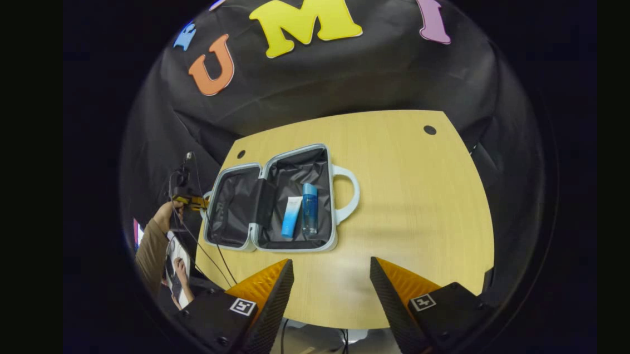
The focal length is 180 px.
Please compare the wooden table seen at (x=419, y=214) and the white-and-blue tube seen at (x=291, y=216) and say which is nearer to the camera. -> The wooden table is nearer.
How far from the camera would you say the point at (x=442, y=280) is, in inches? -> 9.7in or so.
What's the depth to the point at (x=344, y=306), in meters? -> About 0.292m from the camera.
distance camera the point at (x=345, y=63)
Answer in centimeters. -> It's about 51.0cm away.
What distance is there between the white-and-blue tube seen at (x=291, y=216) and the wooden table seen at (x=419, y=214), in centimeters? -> They're about 33.9cm apart.
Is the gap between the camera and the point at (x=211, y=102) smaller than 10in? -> no
